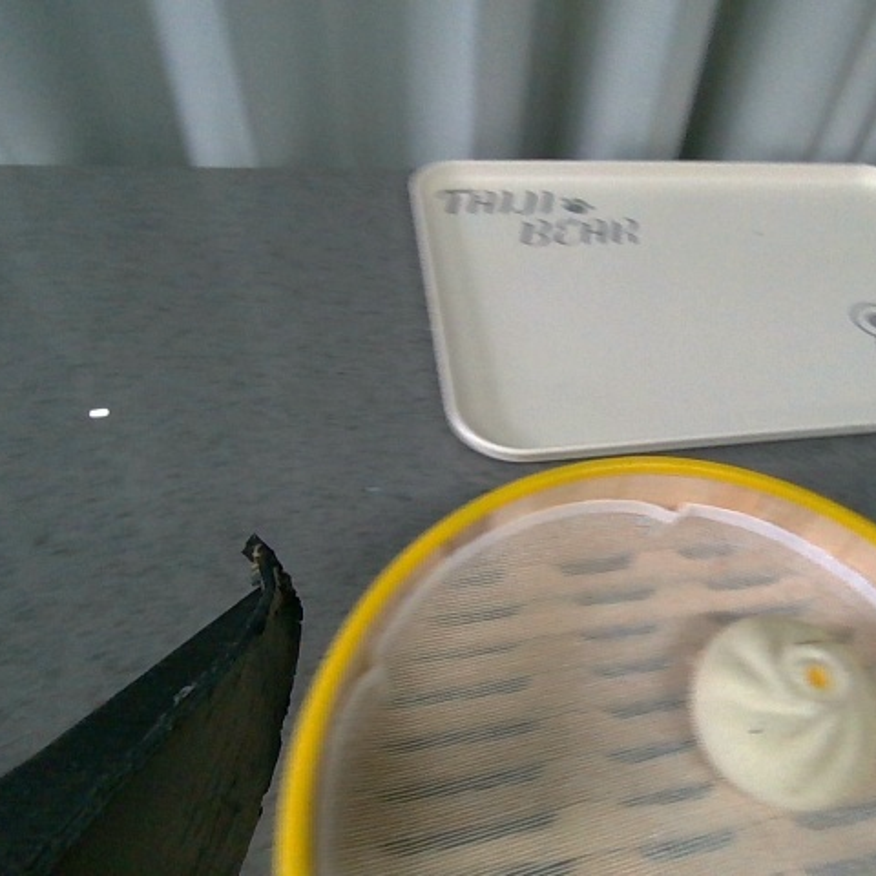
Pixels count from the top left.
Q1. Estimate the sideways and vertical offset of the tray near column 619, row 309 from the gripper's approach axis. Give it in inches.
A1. Move 1.7 in right and 3.1 in down.

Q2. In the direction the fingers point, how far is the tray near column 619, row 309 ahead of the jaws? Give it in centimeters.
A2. 34.7 cm in the pointing direction.

